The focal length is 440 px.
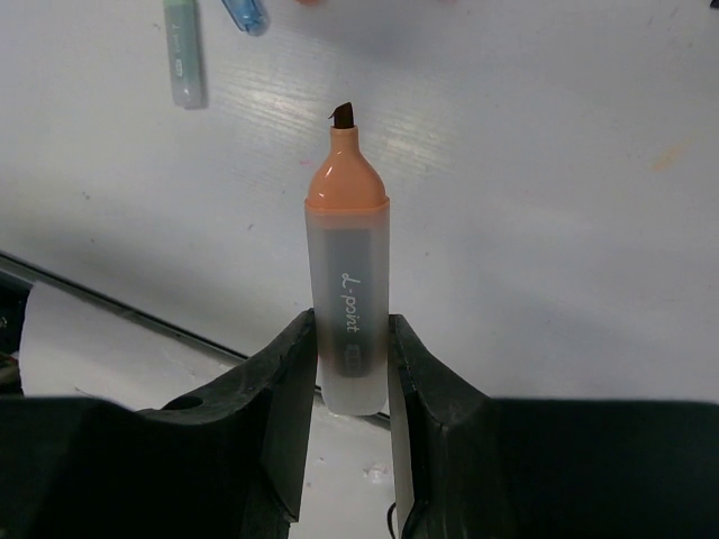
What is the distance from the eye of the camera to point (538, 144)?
0.303m

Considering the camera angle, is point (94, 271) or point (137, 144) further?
point (94, 271)

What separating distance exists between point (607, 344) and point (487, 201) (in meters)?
0.134

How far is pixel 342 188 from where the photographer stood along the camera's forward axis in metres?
0.114

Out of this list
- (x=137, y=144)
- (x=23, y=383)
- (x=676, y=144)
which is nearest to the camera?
(x=676, y=144)

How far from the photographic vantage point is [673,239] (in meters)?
0.293

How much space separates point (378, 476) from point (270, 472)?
324 millimetres

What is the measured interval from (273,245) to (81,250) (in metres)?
0.195

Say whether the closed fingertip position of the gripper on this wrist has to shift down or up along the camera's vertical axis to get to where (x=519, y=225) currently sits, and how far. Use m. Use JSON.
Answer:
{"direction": "up", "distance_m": 0.049}

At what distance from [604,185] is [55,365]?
1.670ft

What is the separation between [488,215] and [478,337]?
92 mm

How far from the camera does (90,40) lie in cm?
36.8

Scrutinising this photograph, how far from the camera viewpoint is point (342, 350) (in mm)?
136

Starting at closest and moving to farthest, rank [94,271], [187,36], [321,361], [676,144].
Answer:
1. [321,361]
2. [676,144]
3. [187,36]
4. [94,271]

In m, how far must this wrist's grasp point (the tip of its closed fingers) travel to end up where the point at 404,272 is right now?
0.193

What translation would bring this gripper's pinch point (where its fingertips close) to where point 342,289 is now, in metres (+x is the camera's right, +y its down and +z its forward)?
(-0.002, -0.013, -0.022)

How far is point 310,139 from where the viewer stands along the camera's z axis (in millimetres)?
339

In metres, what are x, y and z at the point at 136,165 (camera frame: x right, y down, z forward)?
(-0.201, -0.087, 0.377)

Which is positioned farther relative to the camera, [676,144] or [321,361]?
[676,144]

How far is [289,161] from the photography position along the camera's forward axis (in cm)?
34.6

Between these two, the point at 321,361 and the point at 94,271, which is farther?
the point at 94,271

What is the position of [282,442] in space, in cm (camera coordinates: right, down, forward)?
(-1.7, 3.5, 8.6)

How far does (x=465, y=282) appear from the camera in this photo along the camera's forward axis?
33.0cm

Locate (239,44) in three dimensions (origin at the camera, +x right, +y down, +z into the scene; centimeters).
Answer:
(-10.0, -17.2, 33.9)

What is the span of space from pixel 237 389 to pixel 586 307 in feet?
0.959

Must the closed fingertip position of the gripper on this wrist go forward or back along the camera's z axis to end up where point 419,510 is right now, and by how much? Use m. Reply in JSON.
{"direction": "back", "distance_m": 0.080}

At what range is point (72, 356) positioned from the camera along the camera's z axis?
42.1 cm
